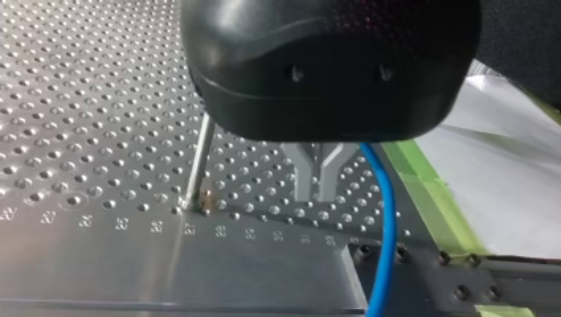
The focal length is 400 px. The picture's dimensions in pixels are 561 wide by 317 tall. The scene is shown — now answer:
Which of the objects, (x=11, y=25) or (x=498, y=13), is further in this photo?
(x=498, y=13)

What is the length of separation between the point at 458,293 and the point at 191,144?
228 mm

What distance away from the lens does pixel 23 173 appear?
0.250m

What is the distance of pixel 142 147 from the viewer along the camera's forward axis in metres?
0.302

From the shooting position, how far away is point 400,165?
39.9 centimetres

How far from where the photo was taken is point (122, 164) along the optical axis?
0.283 m

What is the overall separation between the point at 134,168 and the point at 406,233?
0.215m

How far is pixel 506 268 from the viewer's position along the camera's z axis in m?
0.333

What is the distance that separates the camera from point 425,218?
1.132 ft

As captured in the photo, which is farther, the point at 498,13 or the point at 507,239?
the point at 498,13

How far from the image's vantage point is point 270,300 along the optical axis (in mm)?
236

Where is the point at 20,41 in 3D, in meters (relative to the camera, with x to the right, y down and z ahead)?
(-0.235, -0.115, 0.357)

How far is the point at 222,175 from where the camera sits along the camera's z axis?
307 mm

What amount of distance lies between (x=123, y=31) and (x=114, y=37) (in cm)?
2.0

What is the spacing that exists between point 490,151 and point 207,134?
1.317 ft

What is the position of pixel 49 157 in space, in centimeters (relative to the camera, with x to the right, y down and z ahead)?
(-15.6, -0.9, 26.7)

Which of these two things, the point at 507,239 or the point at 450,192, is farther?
the point at 450,192
